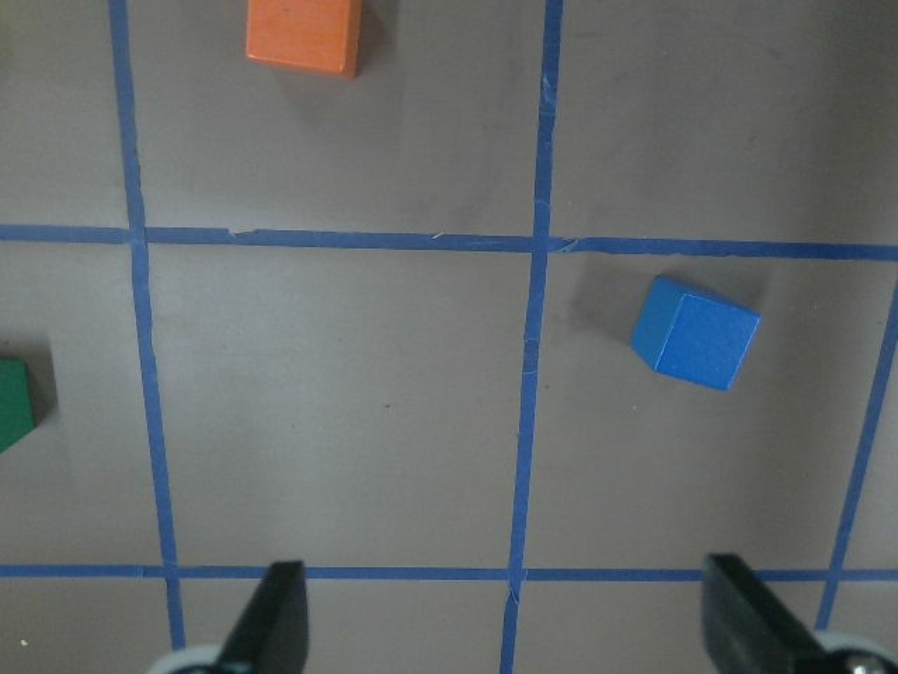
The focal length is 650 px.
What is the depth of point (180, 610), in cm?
47.3
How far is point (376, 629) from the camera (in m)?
0.483
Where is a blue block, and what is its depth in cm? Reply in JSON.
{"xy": [693, 336], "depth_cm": 37.0}
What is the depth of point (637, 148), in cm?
39.0
